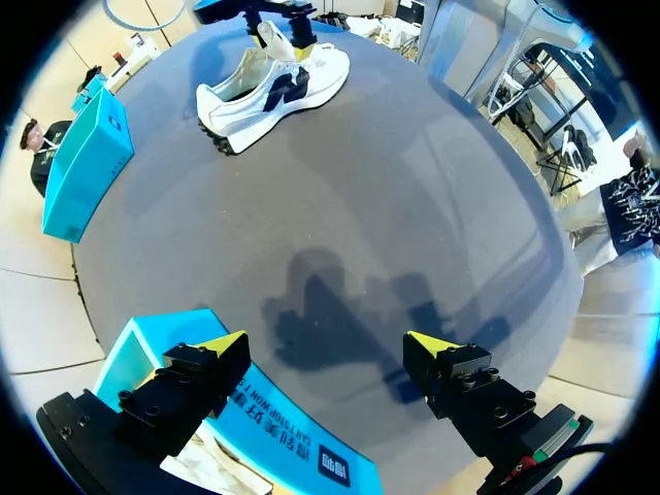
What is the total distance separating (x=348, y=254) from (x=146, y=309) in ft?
1.112

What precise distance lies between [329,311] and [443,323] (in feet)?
0.529

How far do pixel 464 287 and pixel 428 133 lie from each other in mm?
260

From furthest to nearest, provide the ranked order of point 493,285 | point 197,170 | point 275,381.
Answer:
1. point 197,170
2. point 493,285
3. point 275,381

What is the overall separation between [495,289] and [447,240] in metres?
0.123

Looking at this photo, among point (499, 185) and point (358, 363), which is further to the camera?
point (499, 185)

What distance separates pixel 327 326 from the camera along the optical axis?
0.858ft

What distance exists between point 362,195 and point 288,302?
0.172 meters

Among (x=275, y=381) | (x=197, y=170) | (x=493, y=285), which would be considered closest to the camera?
(x=275, y=381)

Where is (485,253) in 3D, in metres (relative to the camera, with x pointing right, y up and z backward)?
(0.246, -0.001, -0.277)

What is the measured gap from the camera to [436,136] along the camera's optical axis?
30.7 cm

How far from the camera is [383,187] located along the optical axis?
0.290m

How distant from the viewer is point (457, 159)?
301 mm

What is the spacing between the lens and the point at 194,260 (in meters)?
0.273

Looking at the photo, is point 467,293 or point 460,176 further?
point 460,176

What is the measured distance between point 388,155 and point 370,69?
0.242 metres

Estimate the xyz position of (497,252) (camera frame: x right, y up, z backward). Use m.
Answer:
(0.277, 0.000, -0.278)

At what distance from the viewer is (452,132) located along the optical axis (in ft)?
1.018

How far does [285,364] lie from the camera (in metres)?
0.253

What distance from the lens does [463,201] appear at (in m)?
0.289

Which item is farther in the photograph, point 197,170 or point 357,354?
point 197,170

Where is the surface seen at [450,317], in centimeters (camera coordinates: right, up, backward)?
(17.2, -9.1, -26.3)

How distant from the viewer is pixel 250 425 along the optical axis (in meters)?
0.148
